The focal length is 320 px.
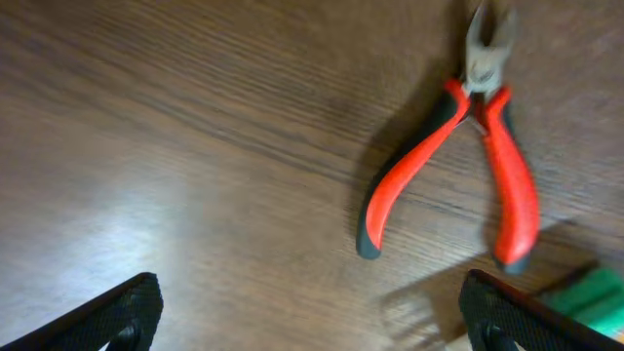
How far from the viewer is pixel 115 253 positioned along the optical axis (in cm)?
17.0

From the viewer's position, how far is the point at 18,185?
0.163 meters

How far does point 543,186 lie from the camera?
0.136 m

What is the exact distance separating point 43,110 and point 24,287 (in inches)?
4.33

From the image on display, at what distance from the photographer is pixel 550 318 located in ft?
0.208

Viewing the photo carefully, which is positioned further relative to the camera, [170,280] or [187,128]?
[170,280]

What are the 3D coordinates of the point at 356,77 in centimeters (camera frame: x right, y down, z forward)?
(1.8, -4.1, 13.0)

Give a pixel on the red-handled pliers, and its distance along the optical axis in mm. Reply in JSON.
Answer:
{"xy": [510, 175], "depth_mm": 127}

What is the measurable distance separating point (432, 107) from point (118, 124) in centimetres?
14.2

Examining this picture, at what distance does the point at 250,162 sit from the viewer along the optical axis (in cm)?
14.6

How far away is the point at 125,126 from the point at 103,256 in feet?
0.250

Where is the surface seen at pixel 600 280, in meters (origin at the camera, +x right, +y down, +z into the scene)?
(0.125, 0.045, 0.137)

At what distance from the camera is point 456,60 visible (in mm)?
125

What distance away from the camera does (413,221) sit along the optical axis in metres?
0.147

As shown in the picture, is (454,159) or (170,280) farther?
(170,280)

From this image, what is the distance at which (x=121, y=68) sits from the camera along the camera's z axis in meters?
0.139

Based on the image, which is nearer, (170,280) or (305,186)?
(305,186)
